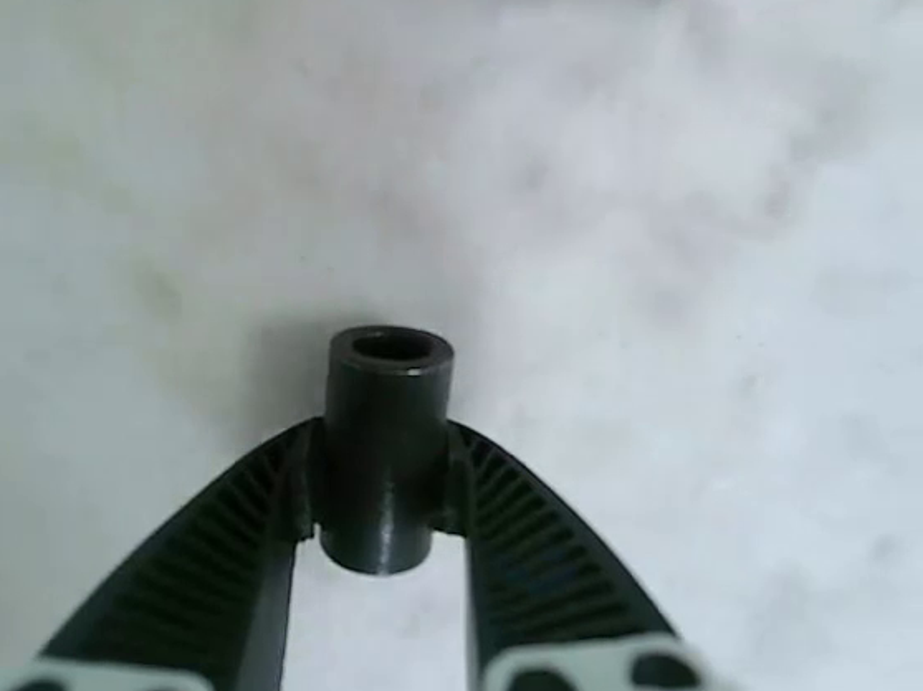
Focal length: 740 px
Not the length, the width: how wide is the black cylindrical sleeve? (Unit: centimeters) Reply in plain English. The width across the black cylindrical sleeve works out to 1.9 cm.
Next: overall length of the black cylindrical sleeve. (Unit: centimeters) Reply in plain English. Judging from the image, the black cylindrical sleeve is about 3.9 cm long.
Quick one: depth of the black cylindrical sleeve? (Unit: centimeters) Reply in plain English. The black cylindrical sleeve lies at roughly 10.9 cm from the camera.
